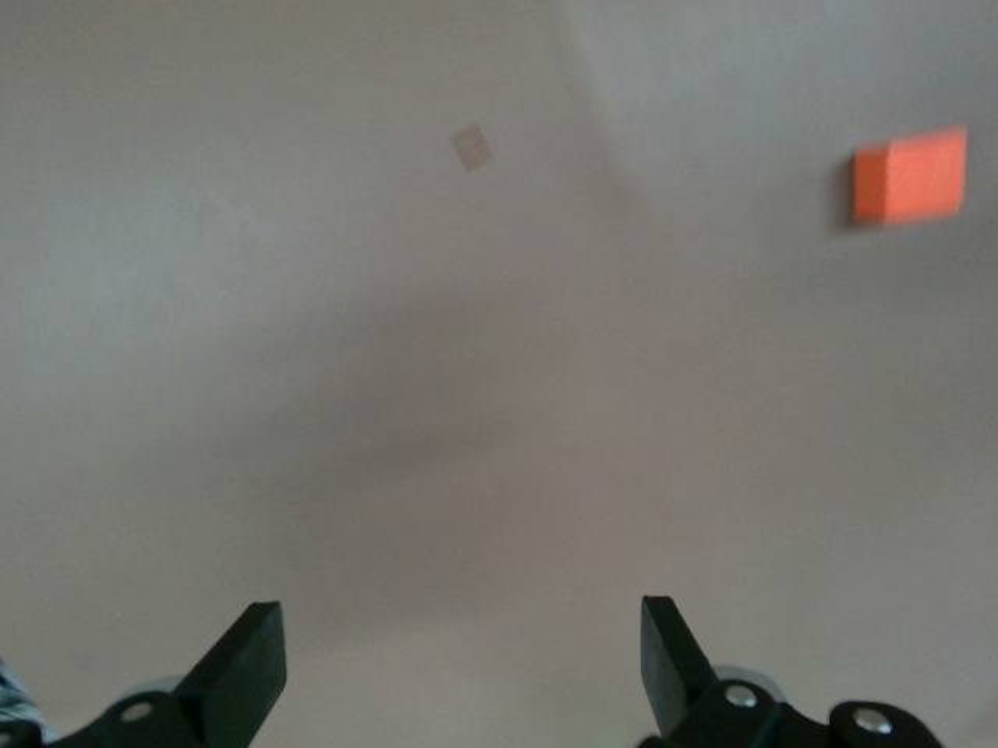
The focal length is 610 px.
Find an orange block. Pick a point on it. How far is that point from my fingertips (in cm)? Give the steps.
Where the fingertips would meet: at (466, 609), depth ≈ 16.4 cm
Orange block: at (909, 178), depth ≈ 40.6 cm
Forward = object depth - fingertip depth = 40.6 - 16.4 = 24.2 cm
Right of the fingertips ≈ 28.6 cm
Down from the fingertips ≈ -20.0 cm
Straight-line distance = sqrt(forward^2 + right^2 + down^2) = sqrt(24.2^2 + 28.6^2 + (-20.0)^2) = 42.5 cm
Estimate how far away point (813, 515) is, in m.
0.540
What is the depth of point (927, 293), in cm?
47.3
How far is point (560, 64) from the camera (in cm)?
43.7
